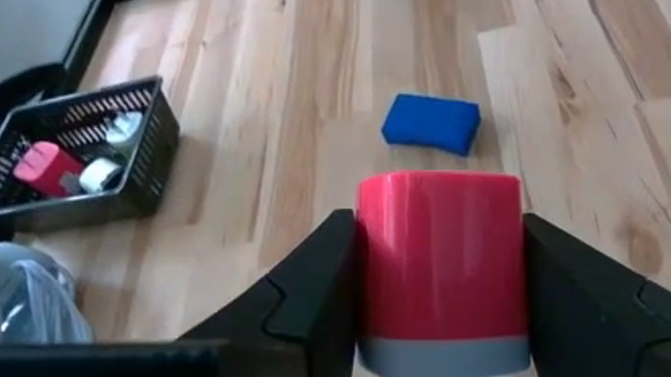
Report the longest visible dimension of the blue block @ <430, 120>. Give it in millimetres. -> 63 millimetres
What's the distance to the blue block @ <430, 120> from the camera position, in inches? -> 14.2 inches
